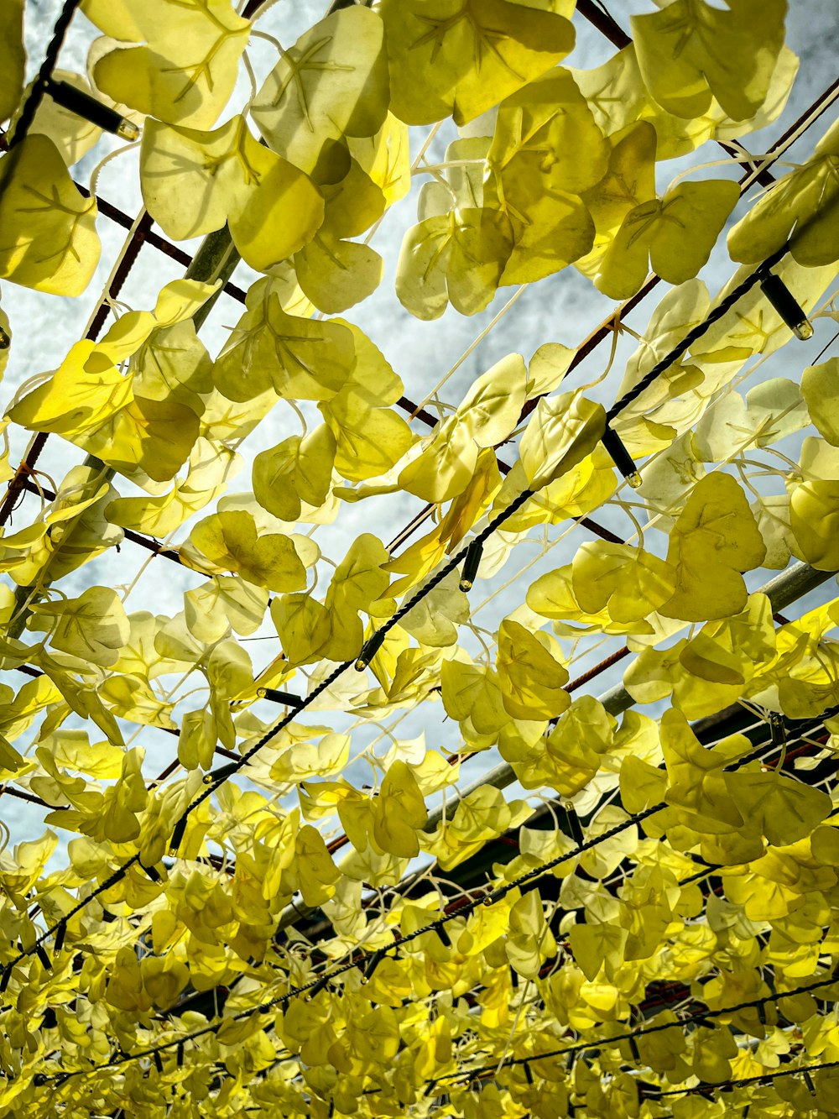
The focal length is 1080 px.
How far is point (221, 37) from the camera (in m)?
0.401
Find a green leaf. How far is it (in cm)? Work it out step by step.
Position in the image: (227, 190)
Edge pixels: (143, 150), (315, 231)
Size in the image = √((315 − 143)² + (231 − 150)²) = 190 px
Physical size ≈ 7.5 cm
Depth = focal length × physical size ÷ size in the image = 1080 × 7.5 ÷ 190 = 42.6 cm
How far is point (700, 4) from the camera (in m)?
0.401
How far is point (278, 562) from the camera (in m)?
0.640
